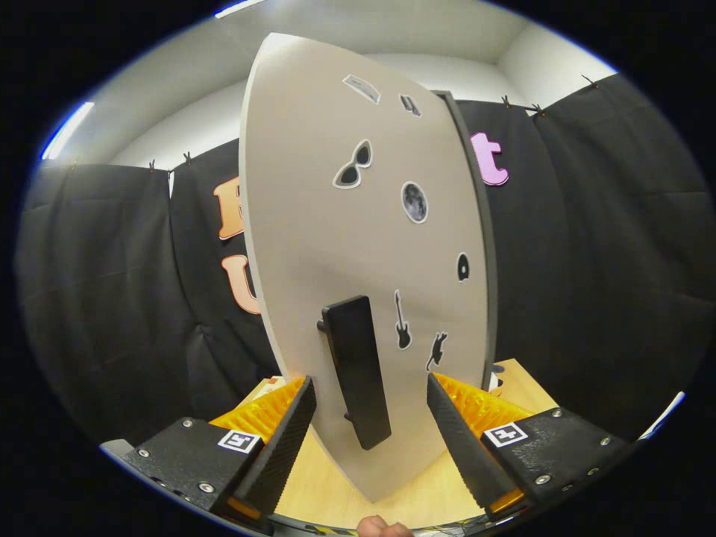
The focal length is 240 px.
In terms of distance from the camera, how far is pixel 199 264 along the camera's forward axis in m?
0.872

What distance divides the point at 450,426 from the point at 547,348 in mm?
1145

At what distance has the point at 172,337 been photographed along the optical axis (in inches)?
29.95

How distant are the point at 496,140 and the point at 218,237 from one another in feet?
4.051

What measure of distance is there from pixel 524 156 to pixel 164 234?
5.256 feet

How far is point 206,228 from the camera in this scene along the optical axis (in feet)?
2.842

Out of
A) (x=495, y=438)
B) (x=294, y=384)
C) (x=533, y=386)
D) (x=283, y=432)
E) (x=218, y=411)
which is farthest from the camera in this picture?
(x=218, y=411)

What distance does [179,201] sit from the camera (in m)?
0.863

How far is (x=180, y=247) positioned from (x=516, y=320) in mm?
1483

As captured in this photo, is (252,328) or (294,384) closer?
(294,384)

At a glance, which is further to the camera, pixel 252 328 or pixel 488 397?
pixel 252 328

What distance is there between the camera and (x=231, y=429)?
74 mm

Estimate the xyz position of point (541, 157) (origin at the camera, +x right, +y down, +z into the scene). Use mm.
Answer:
(785, -569, 729)

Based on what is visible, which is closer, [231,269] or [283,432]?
[283,432]

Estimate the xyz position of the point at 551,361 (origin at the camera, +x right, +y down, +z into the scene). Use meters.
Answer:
(0.924, 0.500, 0.811)

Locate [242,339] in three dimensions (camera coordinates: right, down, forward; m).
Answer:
(-0.476, 0.329, 0.886)

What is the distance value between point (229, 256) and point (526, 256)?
1.173 metres

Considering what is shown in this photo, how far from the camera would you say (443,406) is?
109 millimetres

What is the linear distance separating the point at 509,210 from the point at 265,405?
1.023 m

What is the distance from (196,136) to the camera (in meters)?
0.917

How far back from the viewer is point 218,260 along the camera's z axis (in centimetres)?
86.7

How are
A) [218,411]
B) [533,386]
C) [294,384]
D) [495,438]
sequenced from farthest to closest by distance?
[218,411] > [533,386] > [294,384] > [495,438]

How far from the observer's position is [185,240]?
2.826ft
